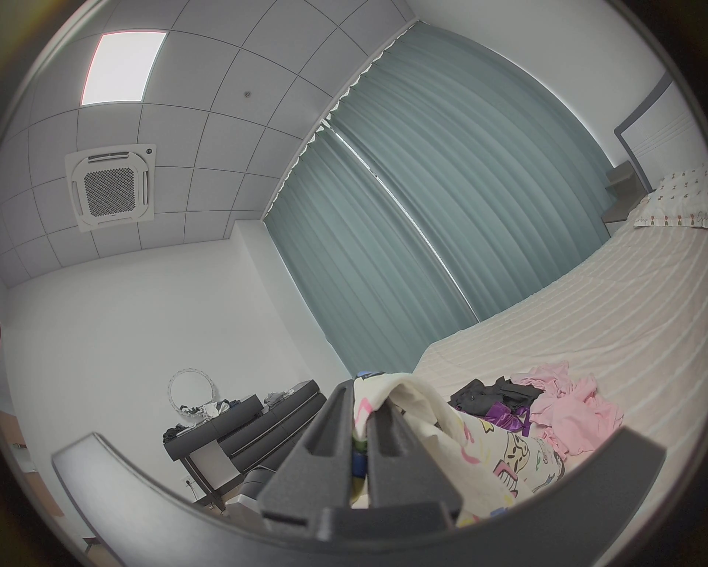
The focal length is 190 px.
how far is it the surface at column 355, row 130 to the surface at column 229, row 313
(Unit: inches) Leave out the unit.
98.9
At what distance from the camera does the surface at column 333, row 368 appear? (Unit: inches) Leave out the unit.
88.4
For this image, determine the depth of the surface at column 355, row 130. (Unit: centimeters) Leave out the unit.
158.6
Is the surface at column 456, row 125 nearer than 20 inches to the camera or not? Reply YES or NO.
NO
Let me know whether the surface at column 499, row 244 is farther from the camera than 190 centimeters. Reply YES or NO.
NO
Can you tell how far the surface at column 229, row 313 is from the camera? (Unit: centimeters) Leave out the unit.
210.3
